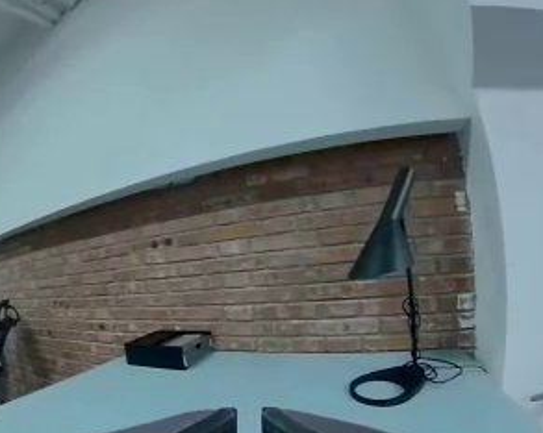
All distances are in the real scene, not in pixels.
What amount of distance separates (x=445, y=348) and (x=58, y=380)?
1943mm

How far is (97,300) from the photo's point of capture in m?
1.15

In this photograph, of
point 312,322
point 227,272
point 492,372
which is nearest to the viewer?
point 492,372

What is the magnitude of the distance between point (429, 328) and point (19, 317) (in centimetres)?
208.4

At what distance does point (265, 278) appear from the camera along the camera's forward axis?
0.93m

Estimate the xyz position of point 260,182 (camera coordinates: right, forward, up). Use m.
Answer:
(-0.038, 0.989, 0.121)

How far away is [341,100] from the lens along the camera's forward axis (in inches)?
31.85

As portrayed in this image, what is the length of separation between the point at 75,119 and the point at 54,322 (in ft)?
3.64

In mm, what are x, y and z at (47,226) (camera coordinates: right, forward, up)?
(-1273, 1327, -7)

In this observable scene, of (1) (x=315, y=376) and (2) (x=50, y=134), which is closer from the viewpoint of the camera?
(1) (x=315, y=376)

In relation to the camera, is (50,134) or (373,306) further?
(50,134)

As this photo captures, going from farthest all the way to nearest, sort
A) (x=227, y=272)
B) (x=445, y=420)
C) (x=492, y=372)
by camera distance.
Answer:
(x=227, y=272)
(x=492, y=372)
(x=445, y=420)

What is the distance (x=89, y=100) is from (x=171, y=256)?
83.8cm

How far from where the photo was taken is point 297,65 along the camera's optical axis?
0.86m

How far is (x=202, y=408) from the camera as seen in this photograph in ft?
1.70

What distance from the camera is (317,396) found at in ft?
1.80

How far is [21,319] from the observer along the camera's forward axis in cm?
134.8

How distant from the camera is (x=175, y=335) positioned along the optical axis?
3.007 ft

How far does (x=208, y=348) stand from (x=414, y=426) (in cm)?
72.6

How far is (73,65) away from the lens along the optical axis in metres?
1.23

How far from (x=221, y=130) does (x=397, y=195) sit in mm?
571

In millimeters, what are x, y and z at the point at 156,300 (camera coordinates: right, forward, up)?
(-471, 1046, -336)
